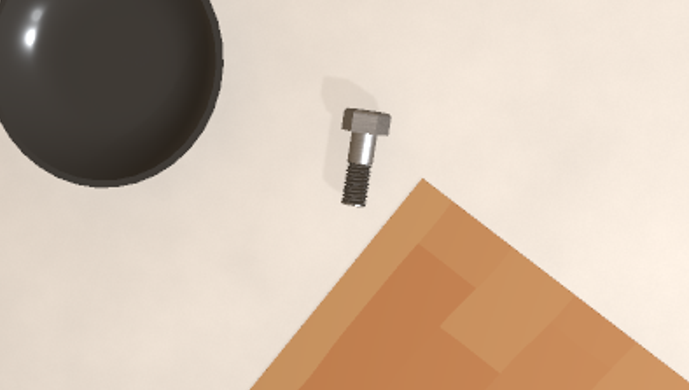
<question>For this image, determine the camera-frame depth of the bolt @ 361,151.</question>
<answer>about 35.7 centimetres</answer>
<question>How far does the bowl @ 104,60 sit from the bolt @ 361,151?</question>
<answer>about 11.3 centimetres</answer>
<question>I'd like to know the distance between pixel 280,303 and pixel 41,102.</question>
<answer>about 13.0 centimetres</answer>
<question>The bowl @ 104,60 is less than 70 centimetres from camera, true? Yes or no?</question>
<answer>yes</answer>
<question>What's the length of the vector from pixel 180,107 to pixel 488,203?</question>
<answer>about 12.5 centimetres</answer>
